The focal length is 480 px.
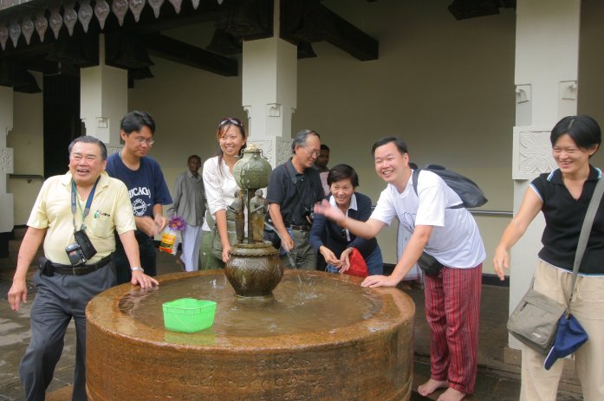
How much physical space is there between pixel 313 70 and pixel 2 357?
5634mm

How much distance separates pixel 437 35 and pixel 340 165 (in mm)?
3918

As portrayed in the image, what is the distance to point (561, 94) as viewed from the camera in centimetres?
353

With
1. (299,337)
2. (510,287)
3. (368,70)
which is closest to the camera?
(299,337)

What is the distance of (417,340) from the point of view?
14.2ft

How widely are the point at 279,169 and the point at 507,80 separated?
3893 millimetres

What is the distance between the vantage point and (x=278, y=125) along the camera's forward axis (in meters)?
4.85

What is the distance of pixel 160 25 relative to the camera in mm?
5794

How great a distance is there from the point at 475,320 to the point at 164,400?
2081mm

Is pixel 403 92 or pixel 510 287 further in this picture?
pixel 403 92

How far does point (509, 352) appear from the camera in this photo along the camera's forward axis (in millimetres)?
3810

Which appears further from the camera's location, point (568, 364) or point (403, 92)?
point (403, 92)

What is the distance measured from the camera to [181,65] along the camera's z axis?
29.5 feet

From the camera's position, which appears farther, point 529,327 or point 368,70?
point 368,70

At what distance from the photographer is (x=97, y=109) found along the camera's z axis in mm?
6019

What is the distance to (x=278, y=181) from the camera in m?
3.80

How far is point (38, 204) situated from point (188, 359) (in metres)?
1.54

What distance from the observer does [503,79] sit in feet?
20.4

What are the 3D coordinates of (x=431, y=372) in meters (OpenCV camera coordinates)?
(0.88, 1.17, 3.28)

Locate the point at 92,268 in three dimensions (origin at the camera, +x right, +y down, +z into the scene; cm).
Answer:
(-121, 39, 274)

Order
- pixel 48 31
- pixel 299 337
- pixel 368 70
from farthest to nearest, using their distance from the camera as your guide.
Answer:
1. pixel 368 70
2. pixel 48 31
3. pixel 299 337

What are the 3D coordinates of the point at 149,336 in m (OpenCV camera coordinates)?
(-0.58, 0.52, 1.82)

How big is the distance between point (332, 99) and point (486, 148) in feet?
7.94
